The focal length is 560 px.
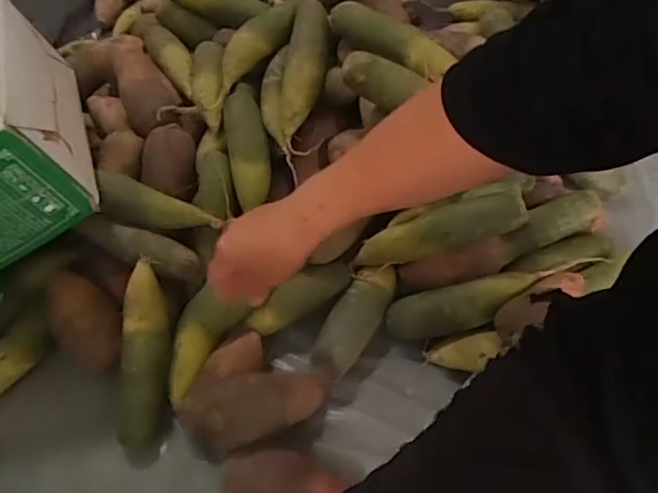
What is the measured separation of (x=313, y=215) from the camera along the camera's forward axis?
0.421 meters

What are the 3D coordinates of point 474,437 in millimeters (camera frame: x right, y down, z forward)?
(87, 115, 337)

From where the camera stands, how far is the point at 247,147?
78.5cm

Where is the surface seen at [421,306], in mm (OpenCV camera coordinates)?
(116, 75, 704)

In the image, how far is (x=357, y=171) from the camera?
1.333 feet

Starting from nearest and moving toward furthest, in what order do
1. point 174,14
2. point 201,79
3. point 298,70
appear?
point 298,70 < point 201,79 < point 174,14

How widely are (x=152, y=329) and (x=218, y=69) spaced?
0.409 m

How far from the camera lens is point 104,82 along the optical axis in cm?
96.2

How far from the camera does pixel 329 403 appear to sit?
2.303 feet

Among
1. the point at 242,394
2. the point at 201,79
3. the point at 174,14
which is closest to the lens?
the point at 242,394

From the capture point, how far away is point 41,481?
0.668 metres

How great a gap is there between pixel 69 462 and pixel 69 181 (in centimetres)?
34.1

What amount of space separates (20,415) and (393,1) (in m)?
0.973

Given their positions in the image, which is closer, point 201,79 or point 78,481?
point 78,481

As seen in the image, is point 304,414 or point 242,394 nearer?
point 242,394

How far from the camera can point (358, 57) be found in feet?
2.209

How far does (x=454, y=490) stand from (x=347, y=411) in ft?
1.319

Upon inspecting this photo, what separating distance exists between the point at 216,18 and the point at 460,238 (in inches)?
25.48

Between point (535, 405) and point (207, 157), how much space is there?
22.79 inches

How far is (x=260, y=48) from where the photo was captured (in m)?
0.830

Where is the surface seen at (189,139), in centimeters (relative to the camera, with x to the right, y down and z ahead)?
(-20.9, -16.0, 84.1)

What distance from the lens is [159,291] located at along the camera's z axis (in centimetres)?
68.6
